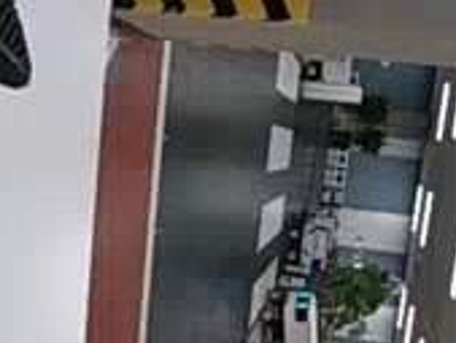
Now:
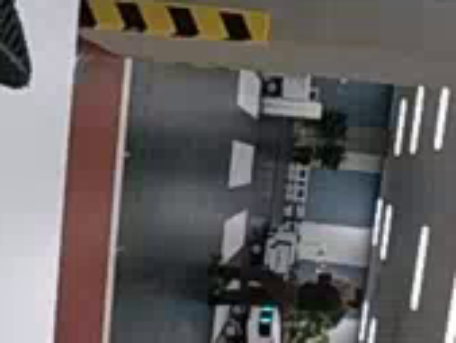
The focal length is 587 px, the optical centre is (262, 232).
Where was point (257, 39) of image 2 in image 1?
[297, 18]
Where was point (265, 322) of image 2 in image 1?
[302, 308]
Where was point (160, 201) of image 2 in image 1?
[197, 186]
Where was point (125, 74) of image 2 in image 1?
[164, 56]
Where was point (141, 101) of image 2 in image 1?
[180, 85]
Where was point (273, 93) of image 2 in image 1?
[313, 76]
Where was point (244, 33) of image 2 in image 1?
[283, 14]
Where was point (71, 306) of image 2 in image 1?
[110, 287]
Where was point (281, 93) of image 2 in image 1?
[321, 76]
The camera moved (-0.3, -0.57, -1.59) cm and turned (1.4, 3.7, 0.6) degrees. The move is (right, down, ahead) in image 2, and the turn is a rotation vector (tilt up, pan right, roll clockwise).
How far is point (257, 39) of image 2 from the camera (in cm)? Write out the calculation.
Same point in image 1: (297, 18)
Lens distortion: small
With the camera's turn undone = (297, 18) rotated by (-1.4, -3.7, -0.6) degrees = (257, 34)
Parallax in y = 34 - 39 = -5 px, too small to triangulate
Depth by eye ≈ 205.2 cm
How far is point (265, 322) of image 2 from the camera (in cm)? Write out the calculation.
Same point in image 1: (302, 308)
Lens distortion: small
With the camera's turn undone = (302, 308) rotated by (-1.4, -3.7, -0.6) degrees = (265, 322)
Parallax in x = 265 - 265 = 0 px, too small to triangulate
Depth by eye ≈ 753.4 cm
